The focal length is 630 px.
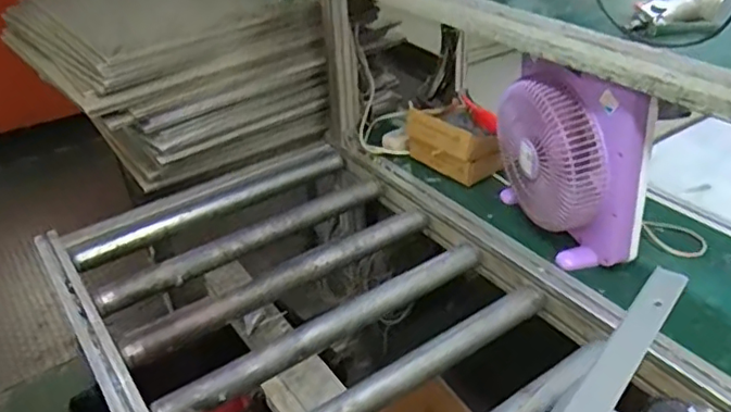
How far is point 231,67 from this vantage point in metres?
1.337

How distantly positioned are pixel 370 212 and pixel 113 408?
78.8 centimetres

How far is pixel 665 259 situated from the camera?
996mm

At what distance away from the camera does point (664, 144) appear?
4.438ft

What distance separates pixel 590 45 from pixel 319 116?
0.772 m

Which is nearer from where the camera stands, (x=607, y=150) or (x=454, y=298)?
(x=607, y=150)

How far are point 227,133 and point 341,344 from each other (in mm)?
647

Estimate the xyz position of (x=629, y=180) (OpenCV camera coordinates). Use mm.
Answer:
(382, -36, 904)

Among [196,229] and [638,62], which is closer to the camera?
[638,62]

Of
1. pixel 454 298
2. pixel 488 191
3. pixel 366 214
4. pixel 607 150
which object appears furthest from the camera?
pixel 454 298

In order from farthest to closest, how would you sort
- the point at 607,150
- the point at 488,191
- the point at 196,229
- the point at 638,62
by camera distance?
1. the point at 196,229
2. the point at 488,191
3. the point at 607,150
4. the point at 638,62

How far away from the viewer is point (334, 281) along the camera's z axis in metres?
1.624

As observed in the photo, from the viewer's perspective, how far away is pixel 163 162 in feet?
4.443

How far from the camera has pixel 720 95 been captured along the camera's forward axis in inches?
27.76

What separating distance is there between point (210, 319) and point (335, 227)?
0.567m

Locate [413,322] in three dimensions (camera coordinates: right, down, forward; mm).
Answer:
(140, 341, 1841)

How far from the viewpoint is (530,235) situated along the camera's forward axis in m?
1.108

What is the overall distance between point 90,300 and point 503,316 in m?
0.691

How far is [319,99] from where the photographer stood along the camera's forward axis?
147.2cm

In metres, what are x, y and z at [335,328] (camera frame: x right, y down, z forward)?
(-0.048, 0.192, 0.983)

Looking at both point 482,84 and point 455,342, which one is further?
point 482,84

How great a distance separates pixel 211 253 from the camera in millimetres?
1157

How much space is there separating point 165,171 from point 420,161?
552mm
